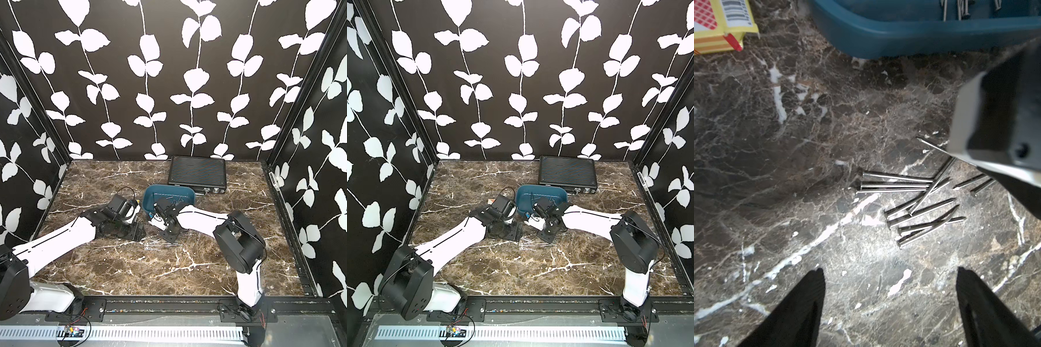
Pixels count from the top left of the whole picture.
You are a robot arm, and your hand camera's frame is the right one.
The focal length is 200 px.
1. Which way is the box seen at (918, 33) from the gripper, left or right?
right
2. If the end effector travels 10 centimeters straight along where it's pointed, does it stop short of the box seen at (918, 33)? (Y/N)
N
